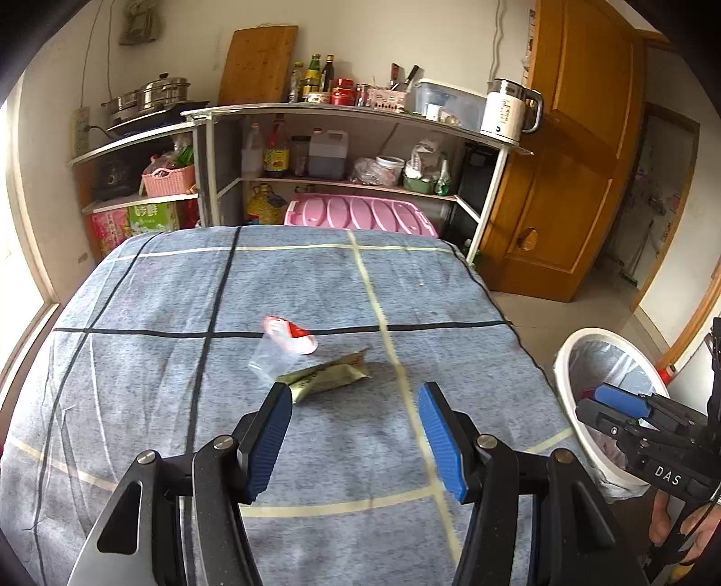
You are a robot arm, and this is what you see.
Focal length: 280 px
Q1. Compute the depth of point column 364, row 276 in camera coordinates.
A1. 33.2 cm

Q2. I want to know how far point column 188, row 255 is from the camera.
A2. 32.3 cm

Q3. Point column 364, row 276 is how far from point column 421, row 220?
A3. 80.3 cm

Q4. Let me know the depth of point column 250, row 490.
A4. 6.1 cm

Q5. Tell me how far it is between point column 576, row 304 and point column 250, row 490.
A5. 197.9 cm

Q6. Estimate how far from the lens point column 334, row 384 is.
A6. 20.8 cm

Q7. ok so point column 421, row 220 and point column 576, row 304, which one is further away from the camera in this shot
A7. Point column 576, row 304

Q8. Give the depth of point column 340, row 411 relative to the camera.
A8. 19.8 cm

